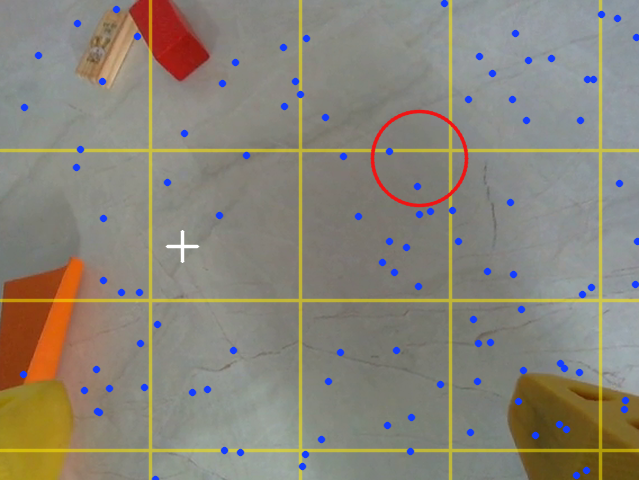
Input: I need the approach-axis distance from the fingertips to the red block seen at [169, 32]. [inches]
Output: 10.3 inches
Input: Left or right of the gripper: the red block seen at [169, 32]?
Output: Left
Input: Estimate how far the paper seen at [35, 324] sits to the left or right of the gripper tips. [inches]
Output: Left 6.5 inches
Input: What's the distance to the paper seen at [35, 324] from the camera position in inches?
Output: 11.5 inches
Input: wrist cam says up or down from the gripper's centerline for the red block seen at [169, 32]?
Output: Up
